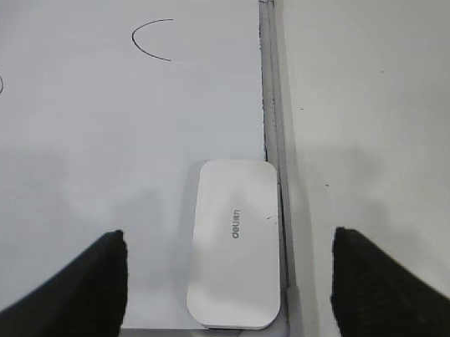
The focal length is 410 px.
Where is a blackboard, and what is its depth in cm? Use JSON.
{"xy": [87, 152], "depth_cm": 36.7}
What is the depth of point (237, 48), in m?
0.45
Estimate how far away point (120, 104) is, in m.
0.40
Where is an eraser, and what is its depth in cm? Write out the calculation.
Location: (234, 244)
Opposite edges: (192, 244), (279, 244)
Size in pixels = 279 - 192 = 87 px
True size: about 6.0 cm
Distance = focal length * true size / size in pixels = 410 * 6.0 / 87 = 28.3 cm
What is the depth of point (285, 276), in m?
0.30
